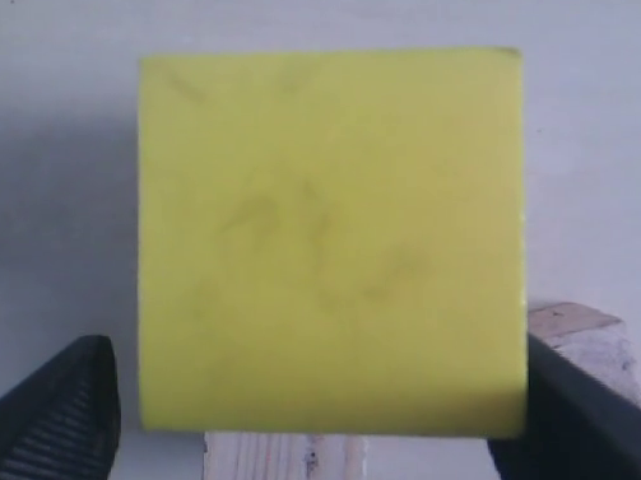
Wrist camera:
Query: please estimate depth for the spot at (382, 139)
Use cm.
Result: 9.7 cm.
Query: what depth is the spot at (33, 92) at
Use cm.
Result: Estimated at 23.9 cm.
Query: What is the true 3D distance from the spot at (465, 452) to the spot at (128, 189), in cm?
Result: Straight line: 16.0 cm.
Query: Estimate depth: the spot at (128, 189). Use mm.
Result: The spot at (128, 189) sits about 240 mm away.
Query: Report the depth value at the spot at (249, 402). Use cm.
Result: 9.9 cm from the camera.
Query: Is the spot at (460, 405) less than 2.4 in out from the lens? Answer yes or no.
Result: No.
